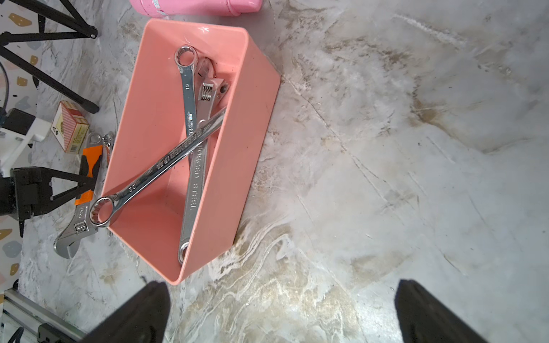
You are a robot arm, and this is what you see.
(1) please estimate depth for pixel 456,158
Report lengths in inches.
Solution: Close to 7.9 inches.
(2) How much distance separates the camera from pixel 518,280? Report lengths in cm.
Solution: 18.1 centimetres from the camera.
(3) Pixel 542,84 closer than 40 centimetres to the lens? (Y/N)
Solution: Y
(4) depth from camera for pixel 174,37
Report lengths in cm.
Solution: Its depth is about 29.3 centimetres.
